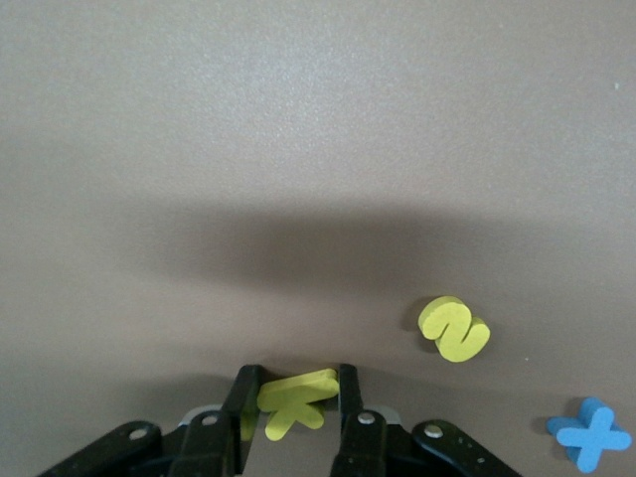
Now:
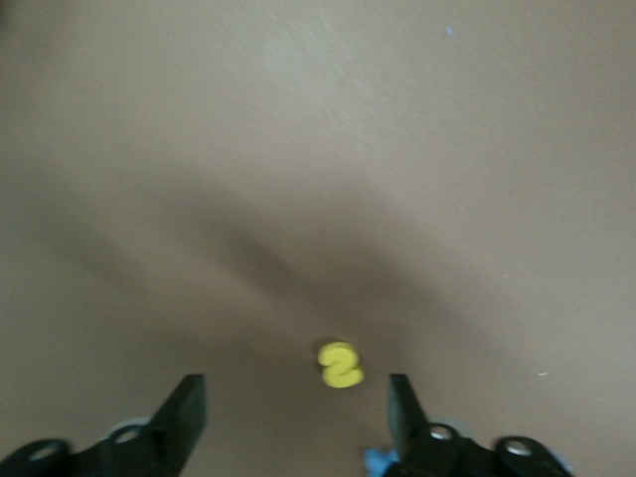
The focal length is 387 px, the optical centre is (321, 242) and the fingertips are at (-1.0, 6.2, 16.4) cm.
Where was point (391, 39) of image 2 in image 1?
out of view
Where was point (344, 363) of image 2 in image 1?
[456, 323]
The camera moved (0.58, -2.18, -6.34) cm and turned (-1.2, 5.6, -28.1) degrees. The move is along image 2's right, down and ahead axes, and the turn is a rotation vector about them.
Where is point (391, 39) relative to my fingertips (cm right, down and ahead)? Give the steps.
Same point in image 1: out of view, so can't triangulate
Estimated depth ≈ 18.3 cm
Right of the camera = (x - centre x) * depth / focal length = (391 - 321) * 18.3 / 387 = 3.3 cm
Down from the camera = (y - centre y) * depth / focal length = (39 - 242) * 18.3 / 387 = -9.6 cm
From the fingertips = (right, down, depth) - fingertips = (3.3, -9.6, 18.3) - (-1.0, 6.2, 16.4) = (4.3, -15.8, 1.9) cm
Would closing now pinch that exact spot? no
